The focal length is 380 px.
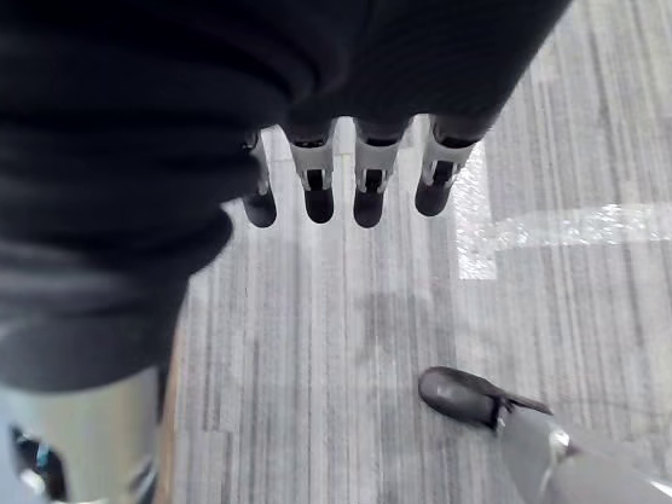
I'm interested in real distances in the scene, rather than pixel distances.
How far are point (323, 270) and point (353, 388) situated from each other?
0.629 ft

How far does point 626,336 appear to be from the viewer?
541mm

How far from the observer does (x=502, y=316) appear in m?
0.57

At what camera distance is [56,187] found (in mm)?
50

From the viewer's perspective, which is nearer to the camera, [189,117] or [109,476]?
[189,117]

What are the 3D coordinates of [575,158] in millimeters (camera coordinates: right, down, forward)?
(357, -138, 589)

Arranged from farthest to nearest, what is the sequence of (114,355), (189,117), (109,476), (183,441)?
1. (183,441)
2. (109,476)
3. (114,355)
4. (189,117)

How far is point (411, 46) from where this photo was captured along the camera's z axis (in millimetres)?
66

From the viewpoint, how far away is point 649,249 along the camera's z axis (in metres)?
0.55

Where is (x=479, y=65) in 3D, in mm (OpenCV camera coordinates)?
(27, -35, 74)

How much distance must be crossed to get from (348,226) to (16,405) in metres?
0.57

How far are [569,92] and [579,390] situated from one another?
1.458ft

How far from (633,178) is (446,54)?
654 mm

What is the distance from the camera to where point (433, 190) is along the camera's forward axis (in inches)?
8.50

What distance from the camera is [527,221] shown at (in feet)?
1.91

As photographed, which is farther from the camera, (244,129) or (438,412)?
(438,412)

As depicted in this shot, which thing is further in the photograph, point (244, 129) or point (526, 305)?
point (526, 305)

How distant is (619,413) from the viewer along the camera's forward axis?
1.748 feet

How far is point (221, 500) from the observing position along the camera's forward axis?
2.016ft

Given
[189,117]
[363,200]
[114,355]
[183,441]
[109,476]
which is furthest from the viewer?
[183,441]

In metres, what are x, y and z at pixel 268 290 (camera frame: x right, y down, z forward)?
(-0.113, 0.066, 0.639)

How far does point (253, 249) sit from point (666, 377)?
624mm

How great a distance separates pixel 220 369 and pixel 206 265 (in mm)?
617
